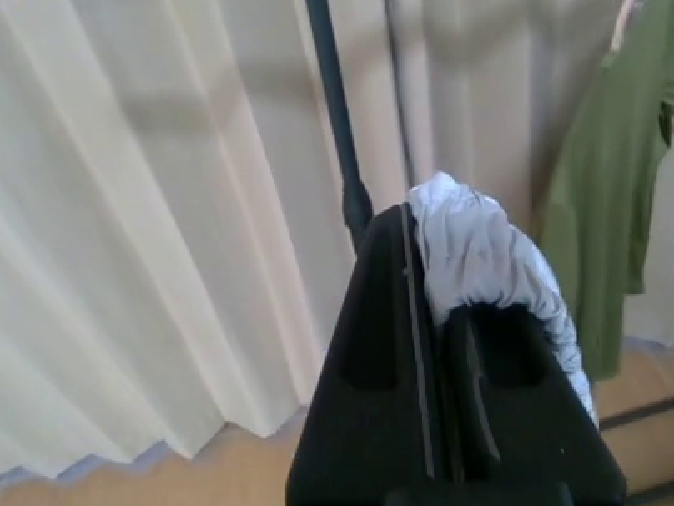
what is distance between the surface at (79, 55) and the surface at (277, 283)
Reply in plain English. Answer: Straight-line distance, the surface at (79, 55) to the surface at (277, 283): 50.4 cm.
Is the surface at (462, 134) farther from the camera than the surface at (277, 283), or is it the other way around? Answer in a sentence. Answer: Looking at the surface at (462, 134) and the surface at (277, 283), the one further back is the surface at (277, 283).
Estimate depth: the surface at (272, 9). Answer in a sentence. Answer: The camera sees the surface at (272, 9) at a depth of 72.0 cm.
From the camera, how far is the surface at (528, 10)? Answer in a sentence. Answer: The surface at (528, 10) has a depth from the camera of 71.8 cm.
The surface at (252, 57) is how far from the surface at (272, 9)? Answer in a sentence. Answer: The distance separating the surface at (272, 9) and the surface at (252, 57) is roughly 6.9 cm.
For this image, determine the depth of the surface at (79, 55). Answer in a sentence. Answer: The range from the camera to the surface at (79, 55) is 70.8 cm.
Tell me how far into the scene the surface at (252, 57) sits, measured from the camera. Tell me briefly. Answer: The depth at the surface at (252, 57) is 72.6 cm.
